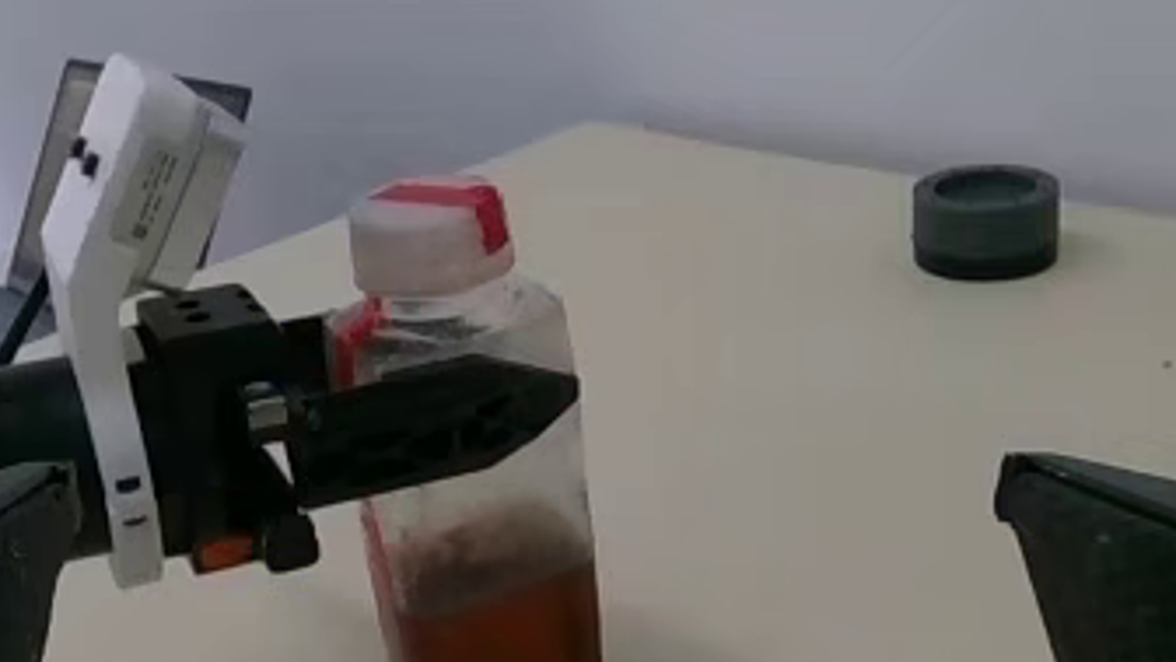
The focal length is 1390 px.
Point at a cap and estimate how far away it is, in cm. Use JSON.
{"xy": [432, 236], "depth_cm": 33.5}
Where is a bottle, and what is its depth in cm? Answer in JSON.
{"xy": [484, 583], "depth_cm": 36.1}
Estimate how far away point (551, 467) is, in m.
0.354
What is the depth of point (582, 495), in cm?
36.9
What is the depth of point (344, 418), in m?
0.323
